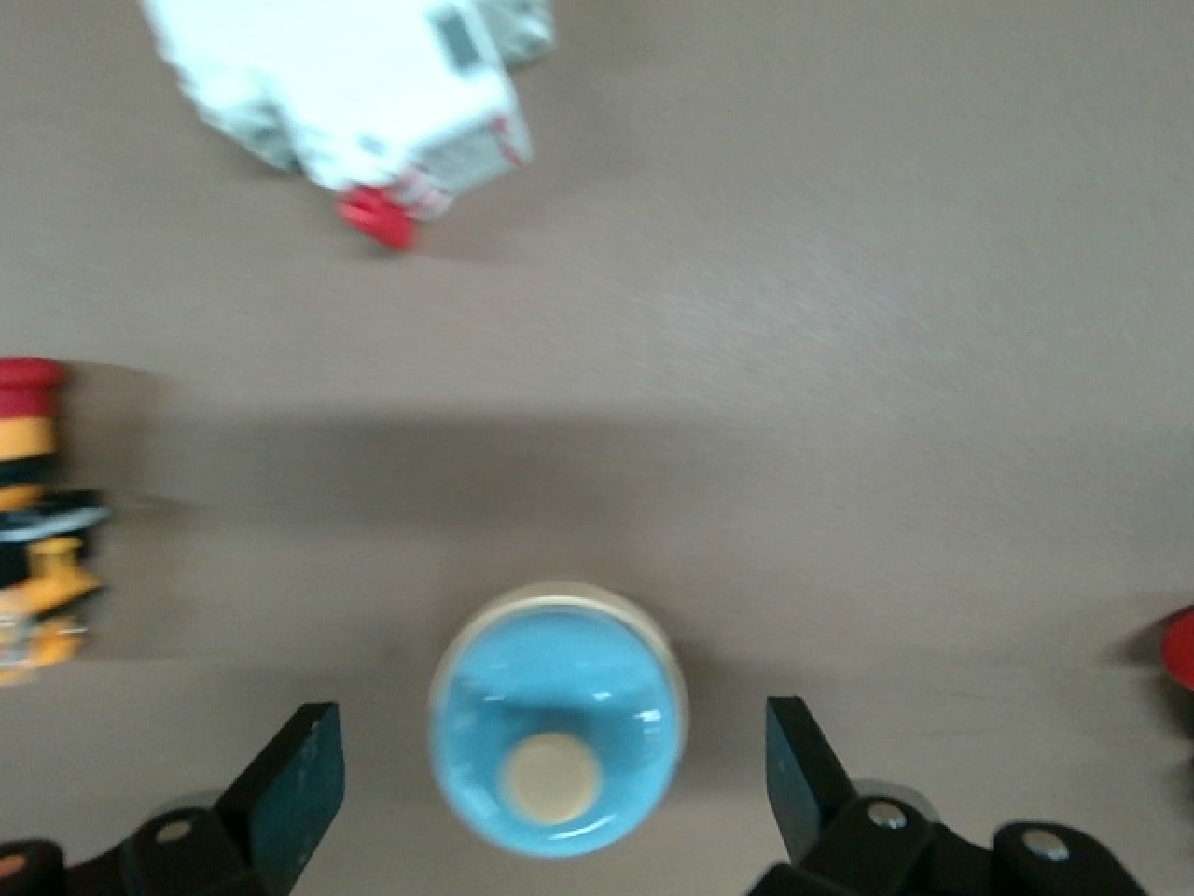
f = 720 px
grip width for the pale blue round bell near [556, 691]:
6.0 centimeters
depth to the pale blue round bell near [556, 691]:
16.4 centimeters
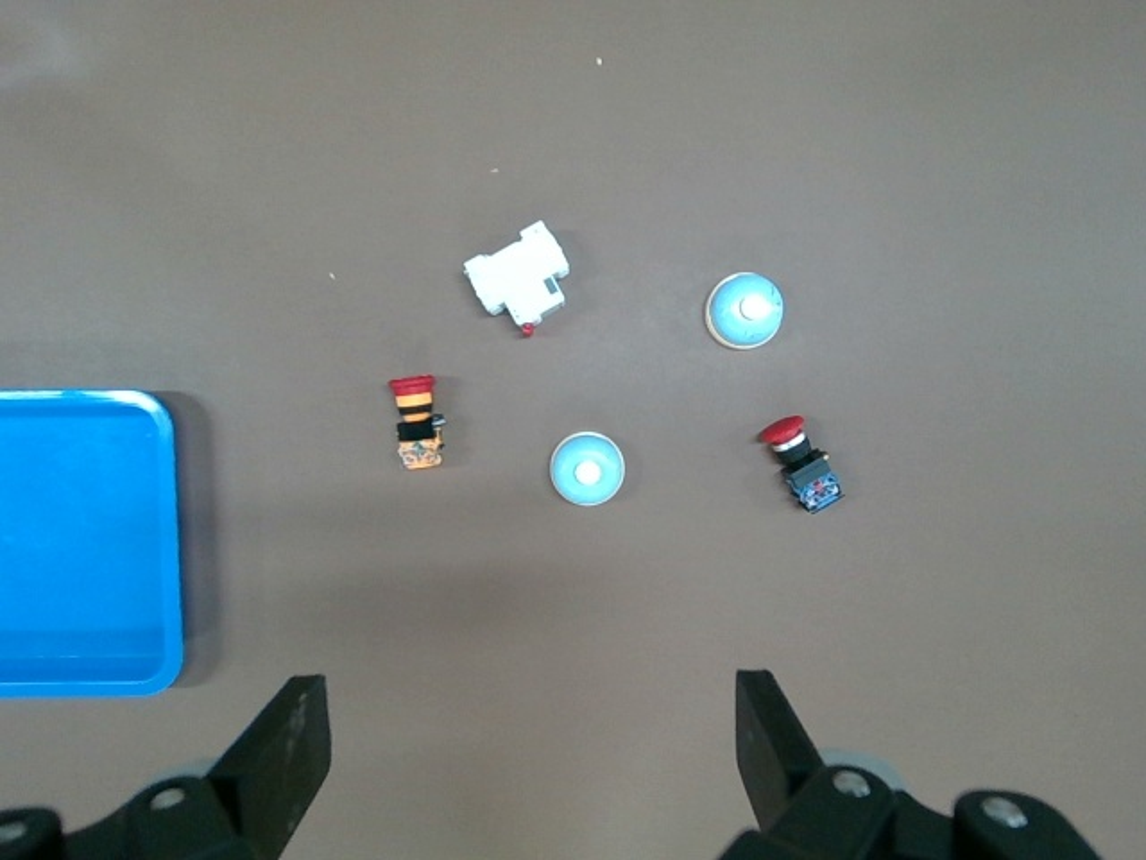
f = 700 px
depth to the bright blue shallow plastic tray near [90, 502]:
60.6 centimeters
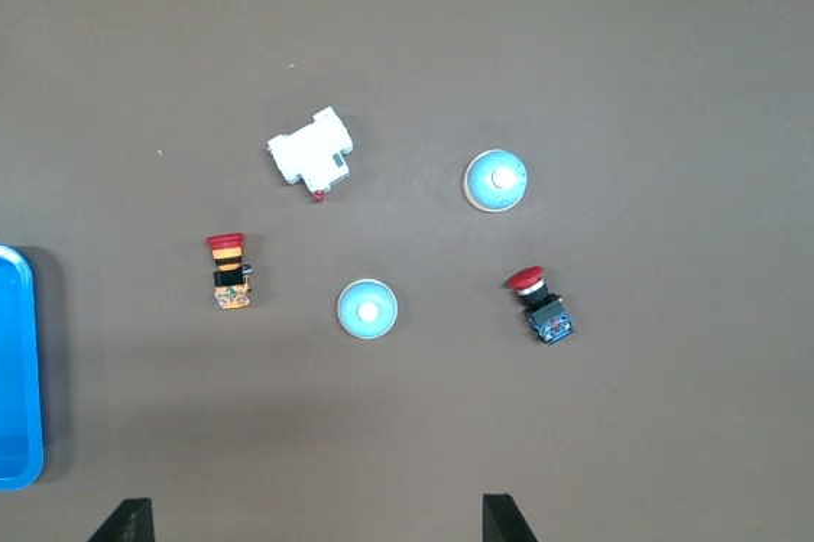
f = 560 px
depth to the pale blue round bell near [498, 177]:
56.4 centimeters
